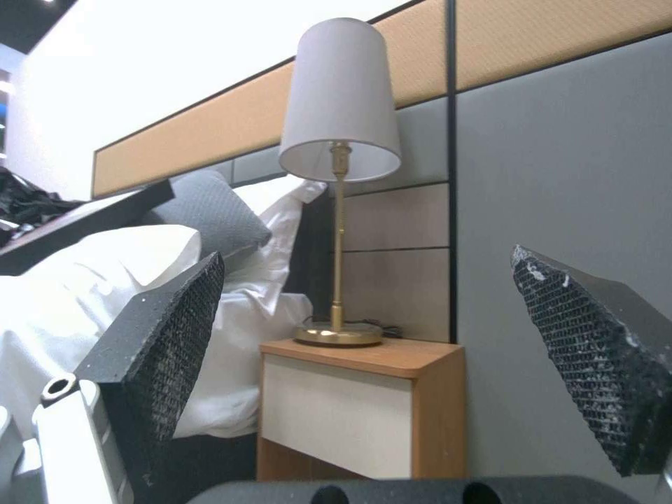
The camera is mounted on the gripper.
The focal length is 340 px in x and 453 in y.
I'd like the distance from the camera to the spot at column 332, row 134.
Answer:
It's 71.1 cm away.
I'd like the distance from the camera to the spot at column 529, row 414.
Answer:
It's 71.9 cm away.
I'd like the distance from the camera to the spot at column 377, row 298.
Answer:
It's 91.7 cm away.
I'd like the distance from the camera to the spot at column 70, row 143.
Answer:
It's 228.1 cm away.
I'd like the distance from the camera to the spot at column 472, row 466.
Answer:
It's 77.8 cm away.
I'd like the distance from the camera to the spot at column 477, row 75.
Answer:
It's 80.7 cm away.
